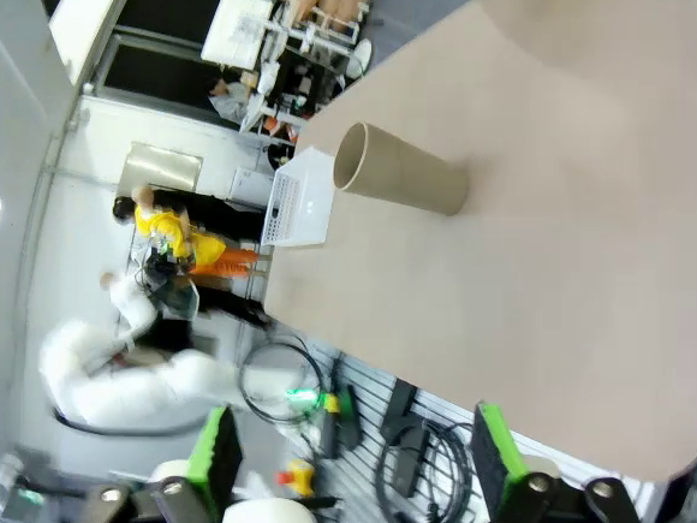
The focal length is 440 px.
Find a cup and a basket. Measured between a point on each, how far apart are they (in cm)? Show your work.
Cup: at (397, 177), depth ≈ 48.3 cm
Basket: at (299, 200), depth ≈ 111.3 cm
Difference across the image ≈ 21.2 cm
Depth difference = 111.3 - 48.3 = 63.0 cm
Total distance = √(difference across the image² + depth difference²) = √(21.2² + 63.0²) = 66.5 cm
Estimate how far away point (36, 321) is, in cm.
348.2
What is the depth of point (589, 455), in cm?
31.0
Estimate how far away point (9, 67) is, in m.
1.864
